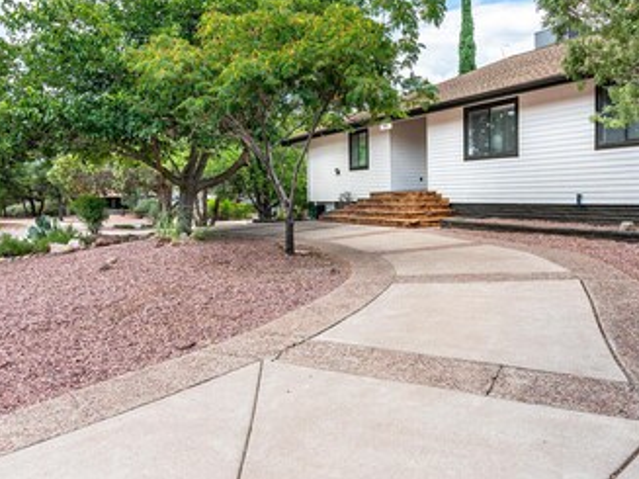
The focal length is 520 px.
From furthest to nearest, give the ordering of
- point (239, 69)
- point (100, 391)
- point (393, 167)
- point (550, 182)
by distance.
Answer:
point (393, 167) > point (550, 182) > point (239, 69) > point (100, 391)

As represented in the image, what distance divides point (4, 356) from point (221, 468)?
259 centimetres

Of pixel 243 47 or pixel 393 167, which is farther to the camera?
pixel 393 167

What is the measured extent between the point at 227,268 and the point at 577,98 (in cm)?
744

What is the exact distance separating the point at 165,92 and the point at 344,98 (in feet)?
8.92

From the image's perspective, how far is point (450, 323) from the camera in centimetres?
431

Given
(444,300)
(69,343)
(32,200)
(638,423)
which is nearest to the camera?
(638,423)

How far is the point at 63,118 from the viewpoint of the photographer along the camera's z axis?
8.57m

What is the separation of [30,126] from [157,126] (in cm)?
188

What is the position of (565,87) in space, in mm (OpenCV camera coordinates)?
(4842, -2974, 9780)

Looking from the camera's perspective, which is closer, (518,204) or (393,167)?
(518,204)

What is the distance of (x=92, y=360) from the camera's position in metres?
3.92

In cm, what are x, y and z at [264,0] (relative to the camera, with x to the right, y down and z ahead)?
(-71, -326, 720)

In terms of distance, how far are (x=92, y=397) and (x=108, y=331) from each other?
143 cm

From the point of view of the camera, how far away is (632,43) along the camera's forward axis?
4.12m

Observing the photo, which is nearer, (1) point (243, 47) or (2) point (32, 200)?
(1) point (243, 47)

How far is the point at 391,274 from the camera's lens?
6571mm

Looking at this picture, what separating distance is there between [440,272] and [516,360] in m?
3.11

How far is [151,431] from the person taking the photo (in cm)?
270

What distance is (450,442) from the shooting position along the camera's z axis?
2.39 meters

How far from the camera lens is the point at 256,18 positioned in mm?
6650

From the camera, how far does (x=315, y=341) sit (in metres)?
4.07

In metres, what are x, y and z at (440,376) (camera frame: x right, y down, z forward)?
(0.78, 0.86, 3.21)
